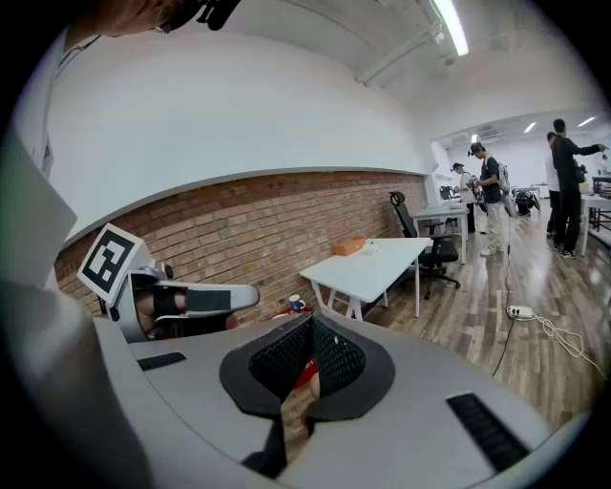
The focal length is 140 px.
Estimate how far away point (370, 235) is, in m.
1.432
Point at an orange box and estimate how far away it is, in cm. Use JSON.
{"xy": [345, 248], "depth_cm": 105.3}
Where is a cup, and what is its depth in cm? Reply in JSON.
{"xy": [298, 305], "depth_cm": 89.1}
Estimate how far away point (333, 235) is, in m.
1.178
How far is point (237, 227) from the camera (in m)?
0.811
